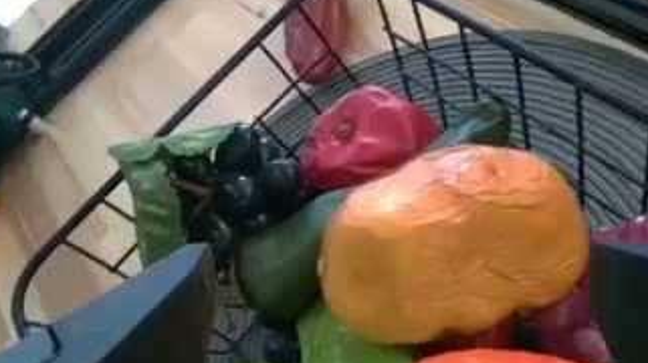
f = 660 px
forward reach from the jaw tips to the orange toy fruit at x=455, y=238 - 8.3 cm
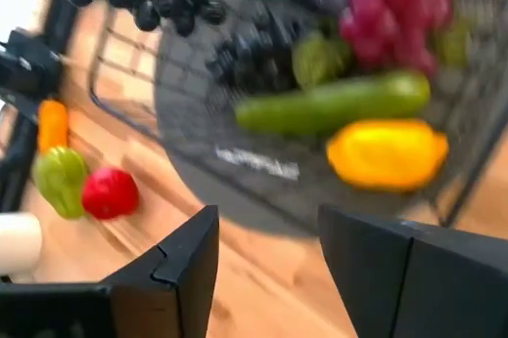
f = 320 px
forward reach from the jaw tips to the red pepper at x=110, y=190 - 24.4 cm
